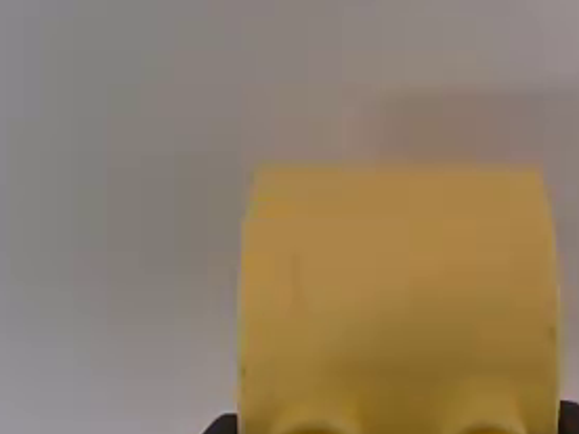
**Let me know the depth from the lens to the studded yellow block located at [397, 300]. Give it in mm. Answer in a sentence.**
The picture puts the studded yellow block located at [397, 300] at a depth of 80 mm.

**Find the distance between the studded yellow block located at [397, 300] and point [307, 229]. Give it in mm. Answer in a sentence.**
The straight-line distance between the studded yellow block located at [397, 300] and point [307, 229] is 12 mm.

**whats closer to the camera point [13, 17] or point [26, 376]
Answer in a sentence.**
Looking at point [13, 17] and point [26, 376], the camera sits closer to point [13, 17].

